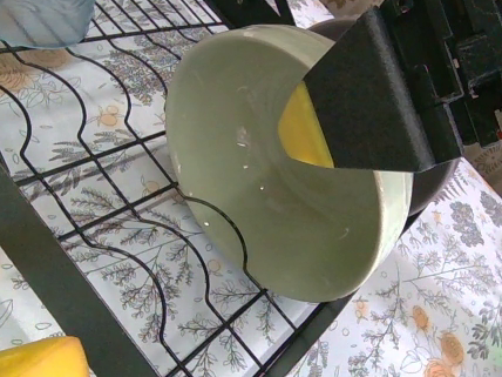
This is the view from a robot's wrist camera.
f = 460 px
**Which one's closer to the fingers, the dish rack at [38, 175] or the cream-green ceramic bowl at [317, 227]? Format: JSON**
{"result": "cream-green ceramic bowl"}

